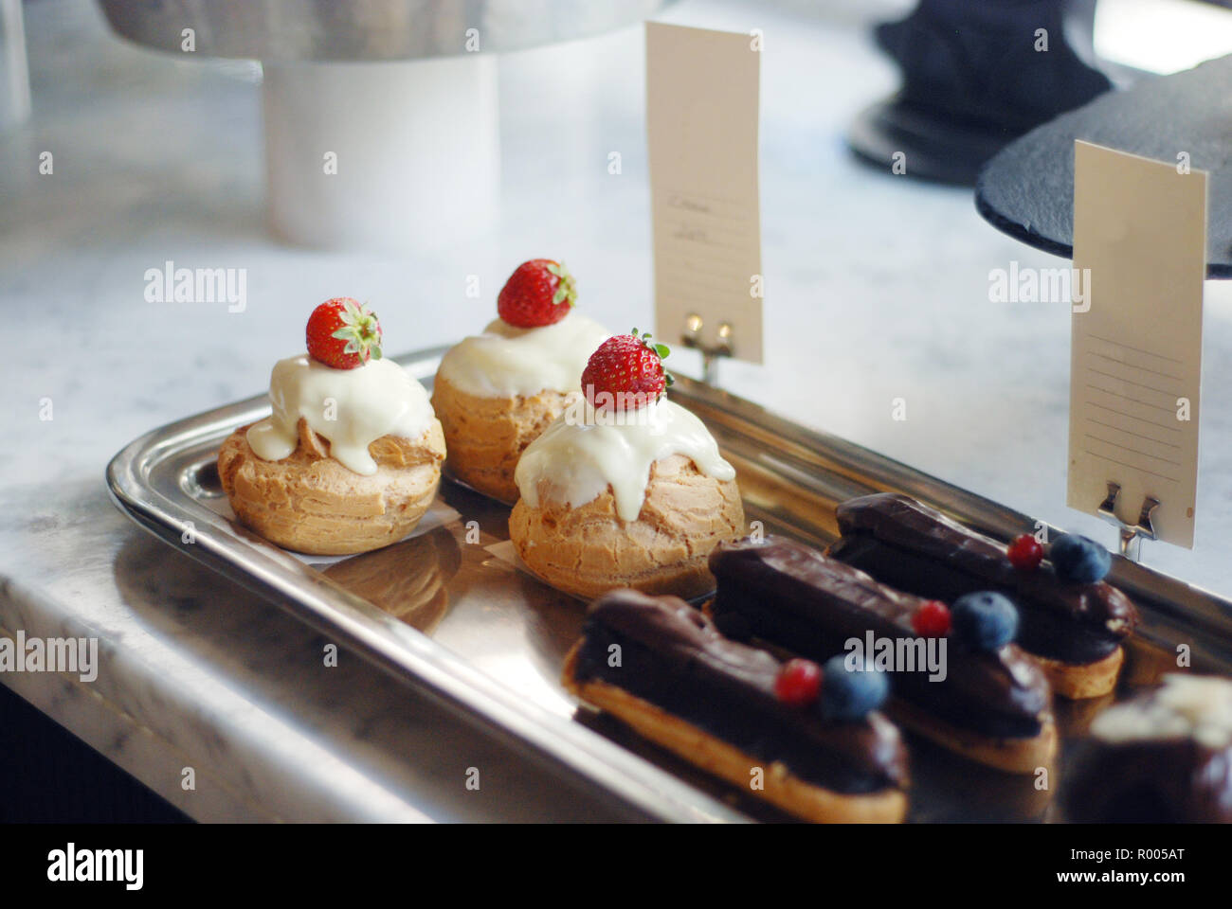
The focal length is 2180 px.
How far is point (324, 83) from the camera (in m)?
0.996
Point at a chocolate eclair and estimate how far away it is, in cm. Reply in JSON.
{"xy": [735, 711], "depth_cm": 63.8}
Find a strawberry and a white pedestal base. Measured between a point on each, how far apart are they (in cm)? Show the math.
Strawberry: pixel (626, 372), depth ≈ 72.7 cm
White pedestal base: pixel (382, 151), depth ≈ 101.4 cm
Offset across the image ≈ 16.0 cm
Depth offset = 101.4 − 72.7 = 28.7 cm
Straight-line distance = √(offset across the image² + depth offset²) = √(16.0² + 28.7²) = 32.9 cm
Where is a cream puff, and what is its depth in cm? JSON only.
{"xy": [625, 486], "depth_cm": 72.4}
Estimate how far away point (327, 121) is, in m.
1.004
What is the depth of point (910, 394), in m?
0.922
